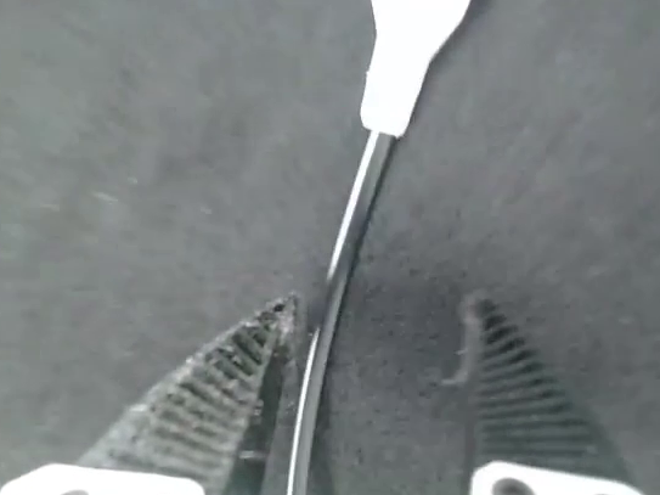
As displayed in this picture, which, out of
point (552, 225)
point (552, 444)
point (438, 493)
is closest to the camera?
point (552, 444)

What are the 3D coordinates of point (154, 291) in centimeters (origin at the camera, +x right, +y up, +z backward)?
(-4.4, -1.1, -13.9)

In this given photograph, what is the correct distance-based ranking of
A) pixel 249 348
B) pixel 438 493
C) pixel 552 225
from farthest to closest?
pixel 438 493, pixel 552 225, pixel 249 348

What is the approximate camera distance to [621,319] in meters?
0.13

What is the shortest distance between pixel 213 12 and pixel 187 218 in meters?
0.05

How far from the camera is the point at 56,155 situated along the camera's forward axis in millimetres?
131

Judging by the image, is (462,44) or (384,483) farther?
(384,483)

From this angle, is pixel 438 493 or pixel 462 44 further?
pixel 438 493

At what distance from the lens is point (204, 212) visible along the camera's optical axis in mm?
132

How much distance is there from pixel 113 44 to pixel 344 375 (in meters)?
0.10

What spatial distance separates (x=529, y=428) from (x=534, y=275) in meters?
0.05

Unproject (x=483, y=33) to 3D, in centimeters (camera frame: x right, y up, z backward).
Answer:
(3.3, 4.6, -11.7)

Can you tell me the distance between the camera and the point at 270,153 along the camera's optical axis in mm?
127

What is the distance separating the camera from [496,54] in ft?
0.39

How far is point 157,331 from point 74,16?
76 millimetres

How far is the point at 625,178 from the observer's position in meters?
0.12

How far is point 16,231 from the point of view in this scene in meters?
0.14

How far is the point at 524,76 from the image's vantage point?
11.8 cm

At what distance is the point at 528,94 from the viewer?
120 mm

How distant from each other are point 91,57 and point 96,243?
43 mm

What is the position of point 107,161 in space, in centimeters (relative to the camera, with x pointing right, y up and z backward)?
(-5.2, 2.0, -13.1)

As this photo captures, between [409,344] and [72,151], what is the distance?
0.09 m

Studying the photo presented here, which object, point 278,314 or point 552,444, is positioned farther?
point 278,314
